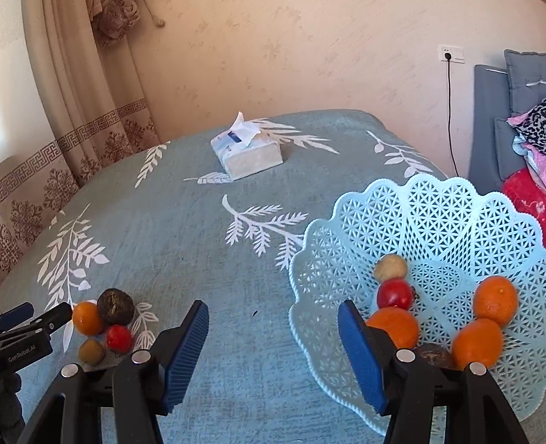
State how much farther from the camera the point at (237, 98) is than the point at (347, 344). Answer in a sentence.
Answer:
The point at (237, 98) is 98.3 centimetres farther back.
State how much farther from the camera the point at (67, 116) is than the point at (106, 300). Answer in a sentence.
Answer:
The point at (67, 116) is 33.1 centimetres farther back.
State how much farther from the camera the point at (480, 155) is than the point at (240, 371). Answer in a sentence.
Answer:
The point at (480, 155) is 92.5 centimetres farther back.
